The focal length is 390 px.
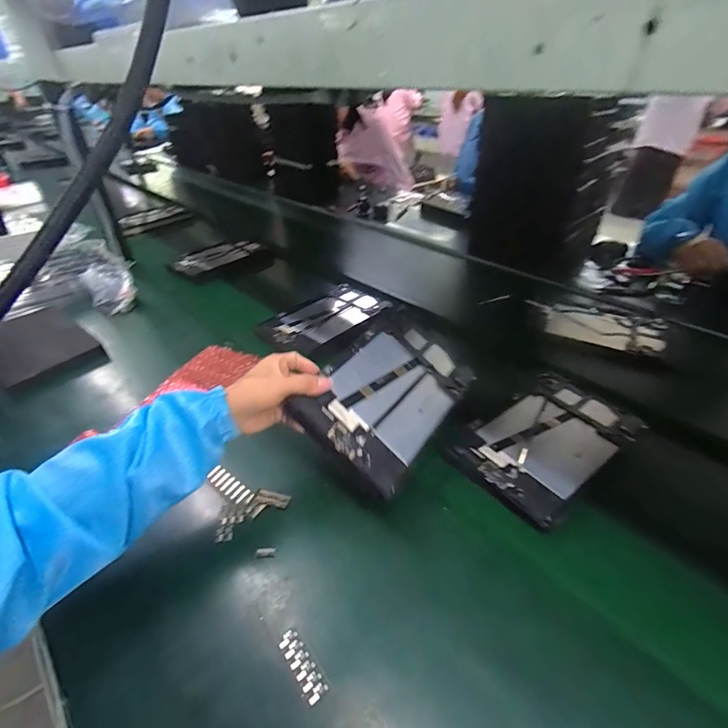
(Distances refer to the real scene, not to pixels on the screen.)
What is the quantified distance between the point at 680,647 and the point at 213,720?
1.266 feet

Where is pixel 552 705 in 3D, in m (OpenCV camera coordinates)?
(0.156, 0.283, 0.322)

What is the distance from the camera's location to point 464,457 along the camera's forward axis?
1.600 ft

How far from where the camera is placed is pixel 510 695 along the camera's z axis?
0.337 metres

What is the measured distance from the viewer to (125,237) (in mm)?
1235

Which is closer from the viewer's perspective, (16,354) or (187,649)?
(187,649)

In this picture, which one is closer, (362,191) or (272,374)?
(272,374)

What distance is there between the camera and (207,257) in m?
1.027

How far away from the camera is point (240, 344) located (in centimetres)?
71.6

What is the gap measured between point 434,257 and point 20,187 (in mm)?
1730

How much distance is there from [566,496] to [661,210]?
3.196ft

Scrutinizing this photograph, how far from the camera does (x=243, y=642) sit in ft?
1.184

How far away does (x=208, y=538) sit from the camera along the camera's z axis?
43.8 cm

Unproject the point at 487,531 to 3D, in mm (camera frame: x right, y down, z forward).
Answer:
(141, 190, 441)

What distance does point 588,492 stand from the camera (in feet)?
1.474

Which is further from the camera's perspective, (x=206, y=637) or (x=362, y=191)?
(x=362, y=191)

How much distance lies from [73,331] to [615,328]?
1029mm

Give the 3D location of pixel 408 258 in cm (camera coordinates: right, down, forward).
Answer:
(13.6, -32.1, 118.5)

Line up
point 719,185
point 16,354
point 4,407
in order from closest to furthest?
1. point 4,407
2. point 16,354
3. point 719,185

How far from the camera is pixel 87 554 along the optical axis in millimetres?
327

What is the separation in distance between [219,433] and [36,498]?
0.488ft

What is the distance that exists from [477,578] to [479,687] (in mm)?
93

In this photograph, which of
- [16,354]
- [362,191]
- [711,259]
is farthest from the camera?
[362,191]
